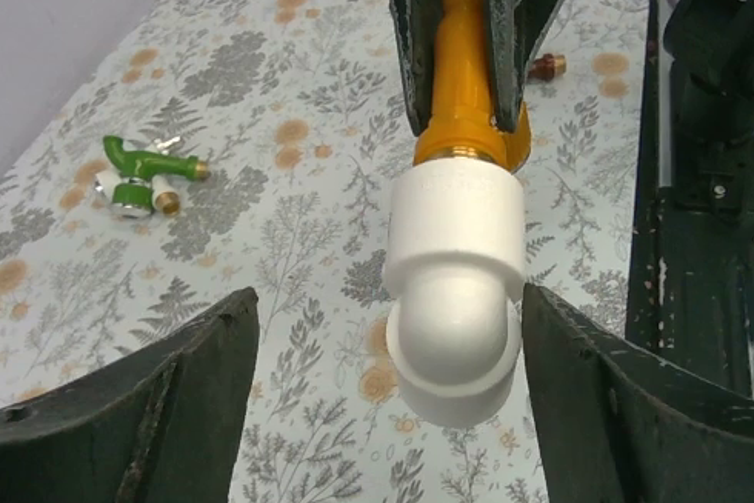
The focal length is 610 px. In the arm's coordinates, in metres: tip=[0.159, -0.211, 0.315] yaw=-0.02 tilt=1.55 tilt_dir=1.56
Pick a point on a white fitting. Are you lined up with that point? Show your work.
White fitting: at (454, 263)
Going straight down, the gripper lands at: (388, 305)
Gap right in the image ≈ 0.018 m
Gap up in the image ≈ 0.004 m
Image right, in the arm's axes = (cos(yaw), sin(yaw)) = (cos(-0.02), sin(-0.02)) = (1.000, -0.020)
Image up, in the arm's axes = (-sin(yaw), cos(yaw)) = (0.020, 1.000)
Move = gap right × image right + gap up × image up = 0.018 × (1.000, -0.020) + 0.004 × (0.020, 1.000) = (0.018, 0.004) m
Target = tip + move = (0.159, -0.211) + (0.018, 0.004) = (0.177, -0.207) m
Distance to move = √(0.018² + 0.004²) = 0.018 m
Lined up (within 0.02 m)? 0.018 < 0.02, so yes
